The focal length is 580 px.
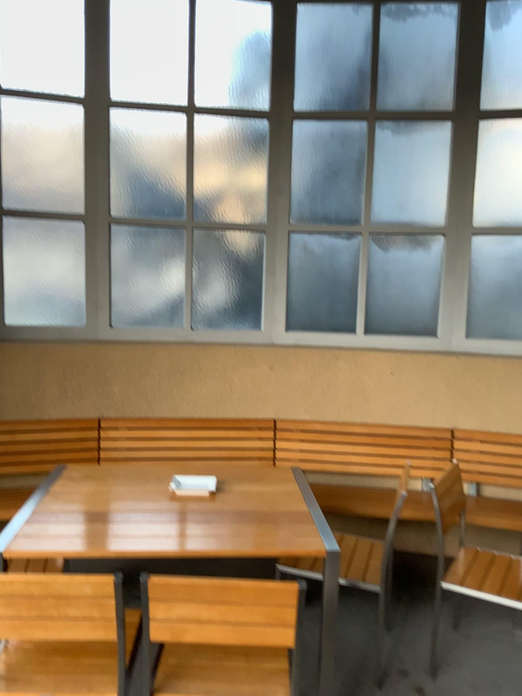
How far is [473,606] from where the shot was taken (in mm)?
2977

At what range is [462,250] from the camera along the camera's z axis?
3.63 meters

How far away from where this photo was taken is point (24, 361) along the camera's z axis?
135 inches

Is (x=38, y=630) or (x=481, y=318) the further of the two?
(x=481, y=318)

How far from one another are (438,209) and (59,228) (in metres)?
2.37

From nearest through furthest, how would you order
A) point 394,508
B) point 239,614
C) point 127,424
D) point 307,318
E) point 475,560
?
point 239,614, point 394,508, point 475,560, point 127,424, point 307,318

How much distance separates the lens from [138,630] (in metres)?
1.89

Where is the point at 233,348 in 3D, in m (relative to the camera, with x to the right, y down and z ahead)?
(-0.17, 0.05, 3.65)

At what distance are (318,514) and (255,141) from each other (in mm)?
2403

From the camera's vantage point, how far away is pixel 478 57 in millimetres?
3479

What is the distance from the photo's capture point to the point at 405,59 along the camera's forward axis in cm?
356

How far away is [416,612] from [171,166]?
290 cm

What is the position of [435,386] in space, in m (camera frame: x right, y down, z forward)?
(1.09, 0.29, 3.59)

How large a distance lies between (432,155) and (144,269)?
196 centimetres

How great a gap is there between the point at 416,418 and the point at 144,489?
1864 mm

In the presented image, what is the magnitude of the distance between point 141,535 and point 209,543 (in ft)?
0.78

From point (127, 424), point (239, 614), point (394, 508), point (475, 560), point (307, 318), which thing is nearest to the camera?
point (239, 614)

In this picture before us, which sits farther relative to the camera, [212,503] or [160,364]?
[160,364]

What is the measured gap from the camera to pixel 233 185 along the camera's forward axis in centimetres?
369

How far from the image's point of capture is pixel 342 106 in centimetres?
363

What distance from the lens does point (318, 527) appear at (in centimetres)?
215

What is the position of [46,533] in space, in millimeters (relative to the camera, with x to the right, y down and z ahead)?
(-733, 661, 1975)
